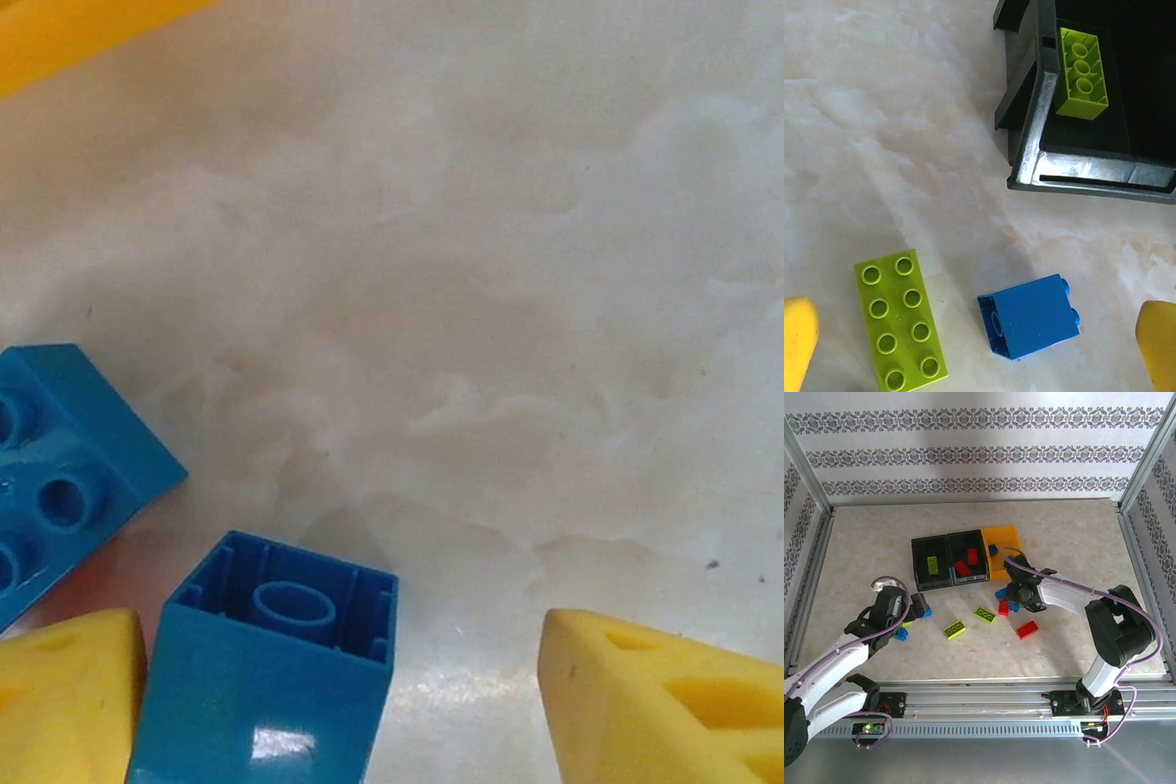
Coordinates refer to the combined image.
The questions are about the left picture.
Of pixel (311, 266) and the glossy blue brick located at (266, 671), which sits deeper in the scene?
pixel (311, 266)

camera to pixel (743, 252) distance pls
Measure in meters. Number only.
0.106

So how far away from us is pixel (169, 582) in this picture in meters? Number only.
0.115

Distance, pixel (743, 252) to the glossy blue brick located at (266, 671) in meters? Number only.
0.095

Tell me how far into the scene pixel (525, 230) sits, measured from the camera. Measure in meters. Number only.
0.107

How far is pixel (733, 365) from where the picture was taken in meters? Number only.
0.108

